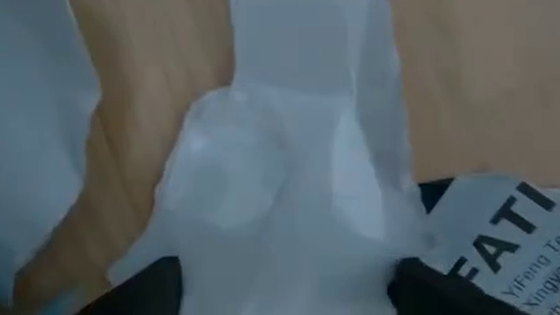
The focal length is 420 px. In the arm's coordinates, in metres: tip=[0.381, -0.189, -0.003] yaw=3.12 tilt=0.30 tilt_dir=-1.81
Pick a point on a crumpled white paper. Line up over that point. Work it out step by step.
Crumpled white paper: at (289, 186)
Spot straight below the gripper: (279, 269)
Offset right in the image ≈ 0.003 m
Offset up in the image ≈ 0.022 m
Image right, in the arm's axes = (cos(yaw), sin(yaw)) = (cos(3.12), sin(3.12)) = (-1.000, 0.022)
Image up, in the arm's axes = (-sin(yaw), cos(yaw)) = (-0.022, -1.000)
Move = offset right × image right + offset up × image up = 0.003 × (-1.000, 0.022) + 0.022 × (-0.022, -1.000) = (-0.003, -0.022) m
New position = tip + move = (0.381, -0.189) + (-0.003, -0.022) = (0.378, -0.211) m
Distance to move = √((-0.003)² + (-0.022)²) = 0.022 m
Lined up before moving (within 0.02 m)? 0.022 ≥ 0.02, so no
